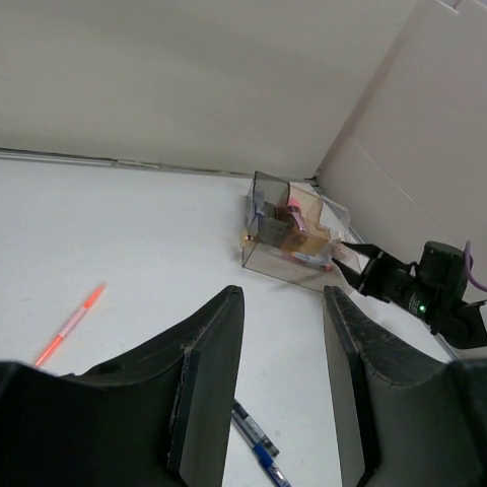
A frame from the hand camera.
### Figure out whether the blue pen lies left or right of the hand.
Left.

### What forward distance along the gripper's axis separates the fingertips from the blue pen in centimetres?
Around 0.7 centimetres.

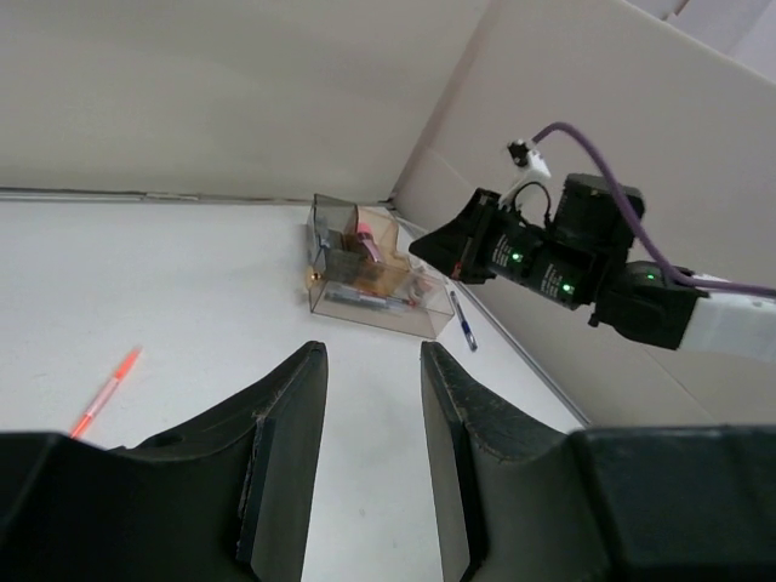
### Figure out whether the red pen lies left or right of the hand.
Left.

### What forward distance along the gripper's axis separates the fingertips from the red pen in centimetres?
Around 17.1 centimetres.

